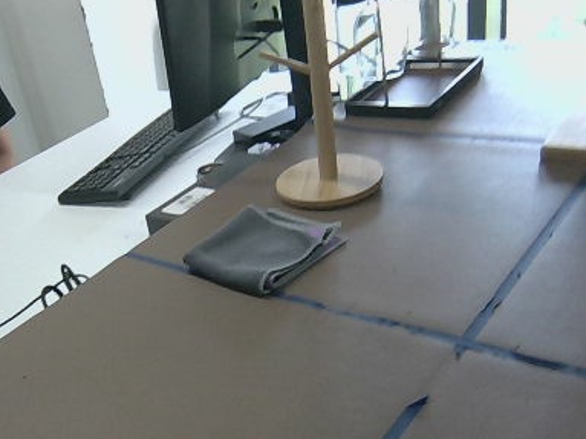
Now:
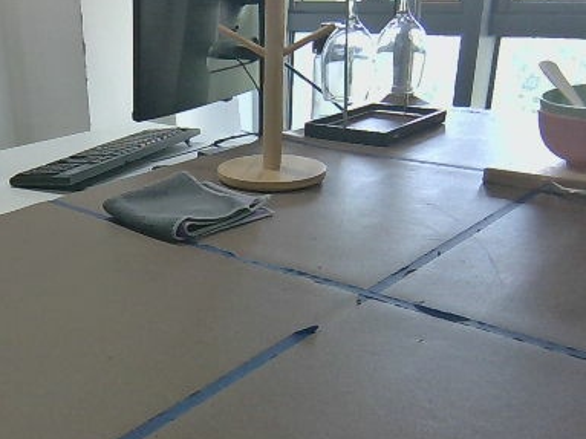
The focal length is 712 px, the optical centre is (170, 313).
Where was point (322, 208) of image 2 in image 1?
[390, 225]
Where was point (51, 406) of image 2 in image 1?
out of view
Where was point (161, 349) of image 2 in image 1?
out of view
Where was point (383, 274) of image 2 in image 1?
[472, 313]
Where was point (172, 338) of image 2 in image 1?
[296, 428]
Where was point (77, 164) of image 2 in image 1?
[118, 171]
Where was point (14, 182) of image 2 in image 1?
[62, 200]
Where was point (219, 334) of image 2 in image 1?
[338, 416]
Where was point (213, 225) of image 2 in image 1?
[294, 270]
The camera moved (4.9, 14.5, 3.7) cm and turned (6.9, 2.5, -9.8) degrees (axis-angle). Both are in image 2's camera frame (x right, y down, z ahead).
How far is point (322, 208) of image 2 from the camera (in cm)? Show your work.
In image 1: (390, 225)
Lens distortion: small
Without the rotation = (390, 225) rotated by (-6.9, -2.5, 9.8) degrees = (360, 347)
Parallax in y = 347 - 208 = 139 px
Pixels from centre = 347 - 313 = 34 px
Depth = (focal length · move down - pixels from centre · move ahead) / parallax = (712 · 14.5 - 34 · 3.7) / 139 = (10324 - 125.8) / 139 = 10198.2 / 139 = 73.4 cm
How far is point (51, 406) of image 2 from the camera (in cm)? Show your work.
In image 1: out of view, so can't triangulate
Depth by eye ≈ 41.0 cm
